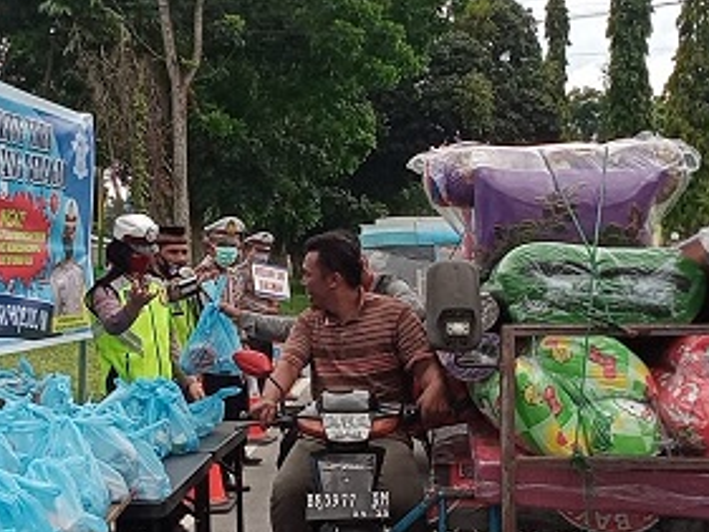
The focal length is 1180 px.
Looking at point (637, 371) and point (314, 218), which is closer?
point (637, 371)

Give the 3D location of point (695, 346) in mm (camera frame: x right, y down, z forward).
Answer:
(1315, 315, 4626)

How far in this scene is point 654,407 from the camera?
4.55 meters

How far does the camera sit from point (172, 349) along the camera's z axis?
7.43 m

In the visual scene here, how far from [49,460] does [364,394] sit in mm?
1458

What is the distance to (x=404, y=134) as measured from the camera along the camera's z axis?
38.4 meters

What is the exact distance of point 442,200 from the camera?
5.45 m

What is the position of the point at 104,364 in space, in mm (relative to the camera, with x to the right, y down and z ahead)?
(-1473, 580, 6859)

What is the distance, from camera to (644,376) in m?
4.59

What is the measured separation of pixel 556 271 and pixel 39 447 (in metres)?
2.13

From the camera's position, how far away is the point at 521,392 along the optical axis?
4.47m

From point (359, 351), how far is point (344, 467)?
2.14 feet

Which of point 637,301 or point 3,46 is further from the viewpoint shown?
point 3,46

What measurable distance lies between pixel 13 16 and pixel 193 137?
4367mm

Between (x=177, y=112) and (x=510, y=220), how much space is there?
51.4 feet

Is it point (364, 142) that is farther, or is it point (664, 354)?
point (364, 142)

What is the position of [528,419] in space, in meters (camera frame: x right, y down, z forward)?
(0.65, 0.58, 4.45)

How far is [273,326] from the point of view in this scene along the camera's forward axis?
7.66 metres

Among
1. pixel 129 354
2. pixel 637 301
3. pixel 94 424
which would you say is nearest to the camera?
pixel 94 424

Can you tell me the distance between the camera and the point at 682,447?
4.47 metres

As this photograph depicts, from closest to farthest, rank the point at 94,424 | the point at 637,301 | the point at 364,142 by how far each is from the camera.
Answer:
1. the point at 94,424
2. the point at 637,301
3. the point at 364,142

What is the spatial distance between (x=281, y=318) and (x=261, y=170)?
1655 cm

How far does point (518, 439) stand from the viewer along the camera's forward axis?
451 centimetres
